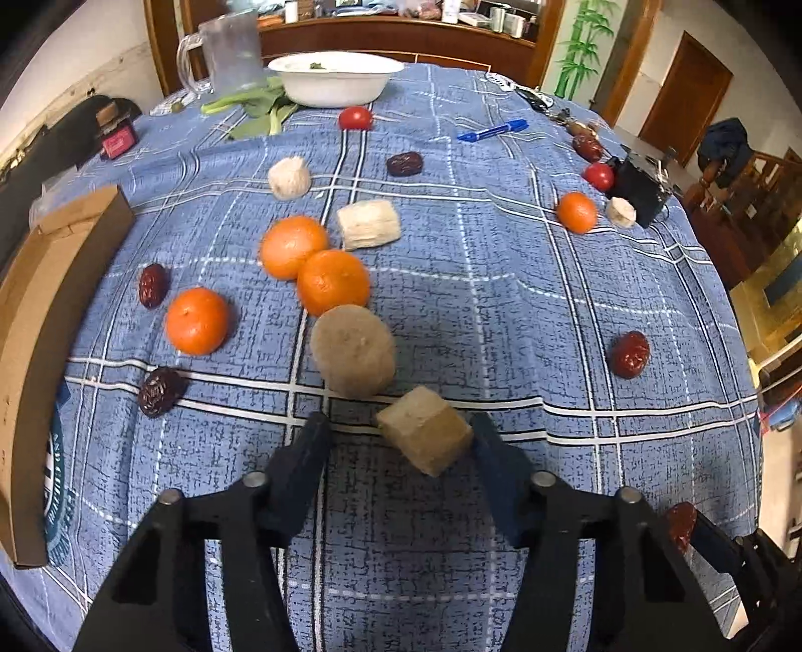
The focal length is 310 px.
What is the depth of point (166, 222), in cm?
17.5
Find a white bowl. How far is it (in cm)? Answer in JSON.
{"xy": [352, 77], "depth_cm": 21.8}
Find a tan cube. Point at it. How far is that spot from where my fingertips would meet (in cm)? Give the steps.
Where the fingertips would meet: at (399, 417), depth: about 13.1 cm
Tan cube: at (421, 424), depth: about 10.0 cm
Ahead = object depth - fingertip depth = 10.0 - 13.1 = -3.1 cm
Right of the fingertips: about 0.8 cm
Down from the fingertips: about -0.6 cm
Total distance = sqrt(ahead^2 + right^2 + down^2) = sqrt((-3.1)^2 + 0.8^2 + (-0.6)^2) = 3.3 cm
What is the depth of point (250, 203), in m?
0.183
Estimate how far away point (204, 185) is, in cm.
19.5
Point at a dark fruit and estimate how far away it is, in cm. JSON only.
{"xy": [163, 388], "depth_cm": 11.1}
